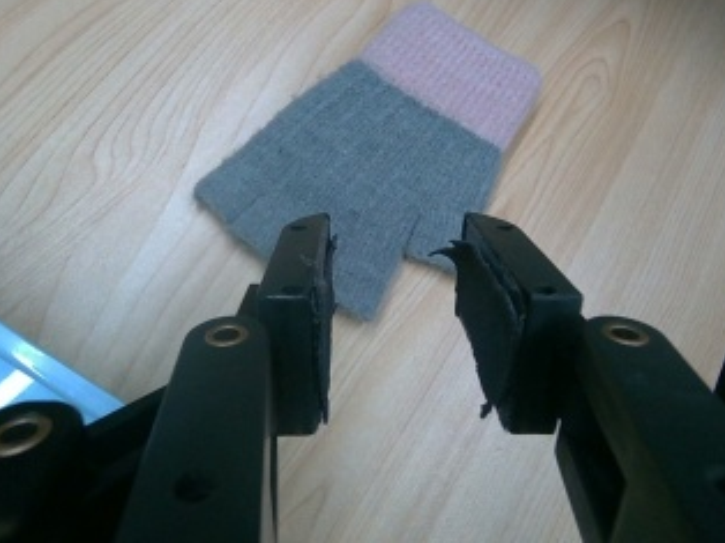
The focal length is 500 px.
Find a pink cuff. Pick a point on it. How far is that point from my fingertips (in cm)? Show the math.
Where the fingertips would meet: pixel (408, 294), depth ≈ 11.2 cm
Pink cuff: pixel (442, 63), depth ≈ 23.5 cm
Forward = object depth − fingertip depth = 23.5 − 11.2 = 12.3 cm
Right of the fingertips ≈ 2.8 cm
Down from the fingertips ≈ -10.1 cm
Straight-line distance = √(forward² + right² + down²) = √(12.3² + 2.8² + (-10.1)²) = 16.2 cm
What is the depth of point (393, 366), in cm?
20.1
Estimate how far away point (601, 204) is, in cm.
24.2
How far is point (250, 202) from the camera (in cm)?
20.7
